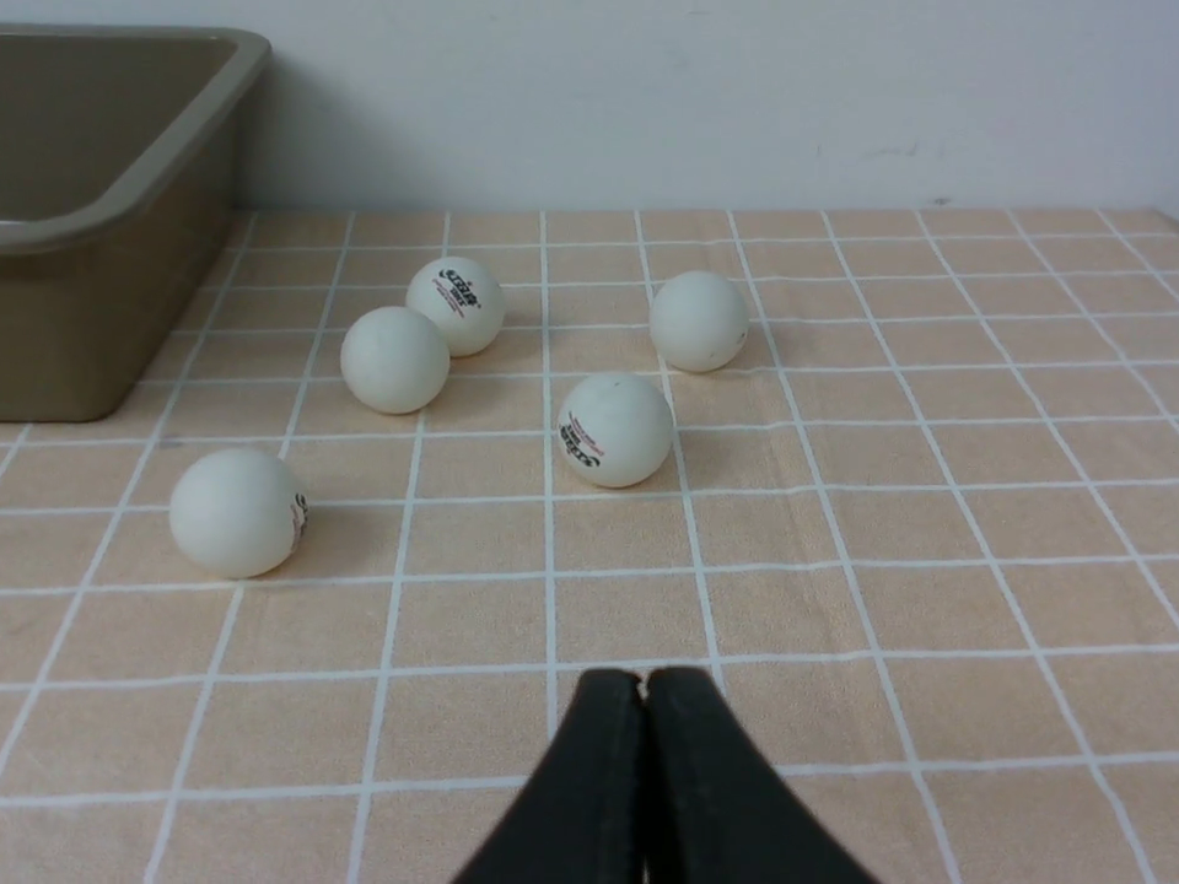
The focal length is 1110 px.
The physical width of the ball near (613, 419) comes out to 3.9 centimetres.
